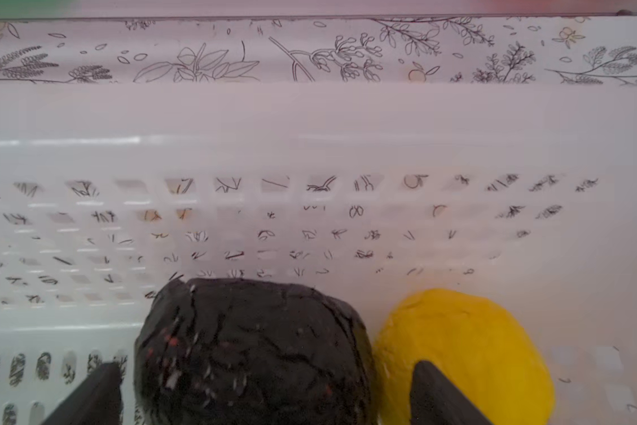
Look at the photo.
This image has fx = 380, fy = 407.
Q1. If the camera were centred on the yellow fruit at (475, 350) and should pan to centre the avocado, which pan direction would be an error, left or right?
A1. right

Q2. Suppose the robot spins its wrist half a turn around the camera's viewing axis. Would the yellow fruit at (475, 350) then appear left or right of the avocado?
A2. left

